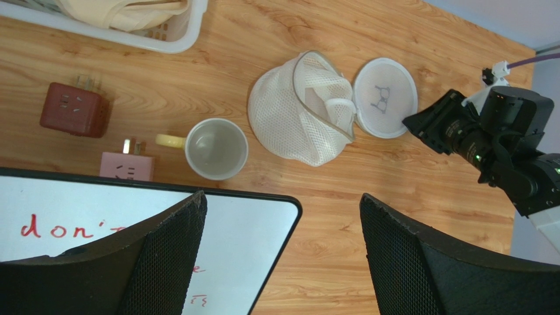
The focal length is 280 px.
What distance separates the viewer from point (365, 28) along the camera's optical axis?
0.561m

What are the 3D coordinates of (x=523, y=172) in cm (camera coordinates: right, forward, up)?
(29.9, 35.1, -1.5)

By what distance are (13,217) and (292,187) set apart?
0.370 meters

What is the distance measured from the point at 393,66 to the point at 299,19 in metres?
0.215

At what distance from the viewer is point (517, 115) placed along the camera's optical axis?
0.361m

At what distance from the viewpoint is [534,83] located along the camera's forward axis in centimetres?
77.2

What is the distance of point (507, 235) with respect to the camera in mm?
723

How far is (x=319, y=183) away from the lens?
1.754 ft

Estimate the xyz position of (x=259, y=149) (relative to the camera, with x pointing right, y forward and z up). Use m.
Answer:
(-0.042, 0.494, 0.018)

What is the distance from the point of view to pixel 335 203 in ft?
1.798

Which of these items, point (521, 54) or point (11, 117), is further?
point (521, 54)

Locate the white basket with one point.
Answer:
[171,40]

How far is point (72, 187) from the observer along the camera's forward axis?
0.235 m

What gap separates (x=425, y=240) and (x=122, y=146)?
0.443 metres

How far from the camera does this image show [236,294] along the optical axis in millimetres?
394

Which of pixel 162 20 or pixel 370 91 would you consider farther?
pixel 370 91

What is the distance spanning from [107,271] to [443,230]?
0.723m

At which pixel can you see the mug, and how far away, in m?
(217, 150), 0.440 m
